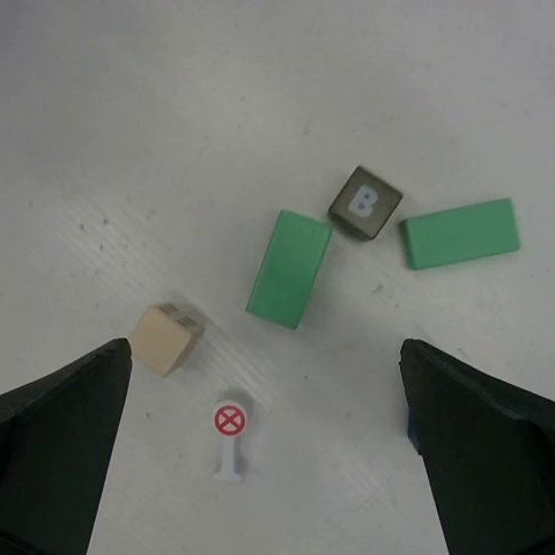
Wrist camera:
> Turning the picture a quarter turn counterclockwise, is the tan cube at x=168, y=338 then below or above the lettered cube at x=365, y=201?
below
> Taking horizontal pixel position as a number rising toward the right, does the lettered cube at x=365, y=201 score higher than the tan cube at x=168, y=338?
yes
> Scanning this photo from top to bottom, which do you reach first, the tan cube at x=168, y=338 or the lettered cube at x=365, y=201?
the lettered cube
> Suppose you tipped the photo onto its side so its top edge faced right. Which of the lettered cube at x=365, y=201 or the tan cube at x=168, y=338 would sit nearer the left edge?
the tan cube
